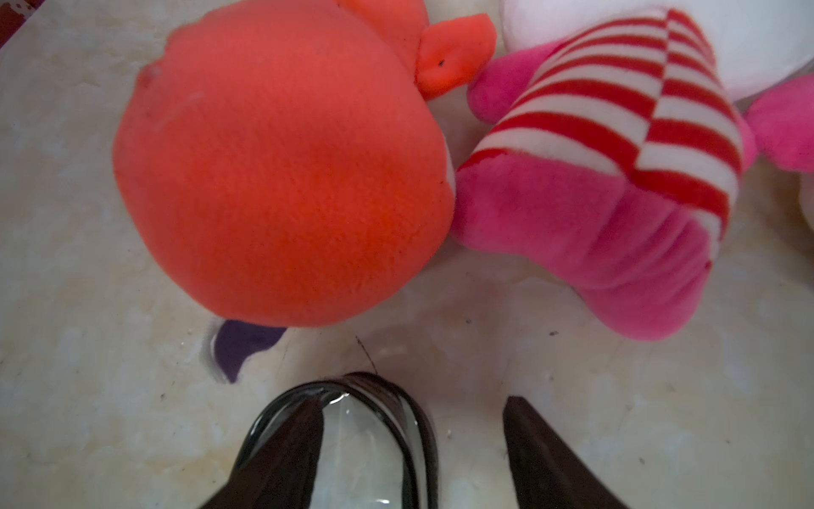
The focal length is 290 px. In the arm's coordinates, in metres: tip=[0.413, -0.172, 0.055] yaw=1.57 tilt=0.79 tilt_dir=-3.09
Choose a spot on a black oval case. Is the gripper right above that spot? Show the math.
Black oval case: pixel (375, 440)
Where the gripper would land: (416, 395)
Error right in the picture ≈ -0.020 m
Error up in the picture ≈ -0.018 m
Picture right, in the arm's axes = (cos(yaw), sin(yaw)) = (cos(1.57), sin(1.57)) = (0.001, 1.000)
Picture up, in the arm's axes = (-sin(yaw), cos(yaw)) = (-1.000, 0.001)
Move = error right × picture right + error up × picture up = -0.020 × (0.001, 1.000) + (-0.018) × (-1.000, 0.001) = (0.018, -0.020) m
Target = tip + move = (0.413, -0.172) + (0.018, -0.020) = (0.431, -0.192) m
Length of the move = √(0.018² + (-0.020)²) = 0.027 m
Lined up (within 0.02 m)? 0.027 ≥ 0.02, so no
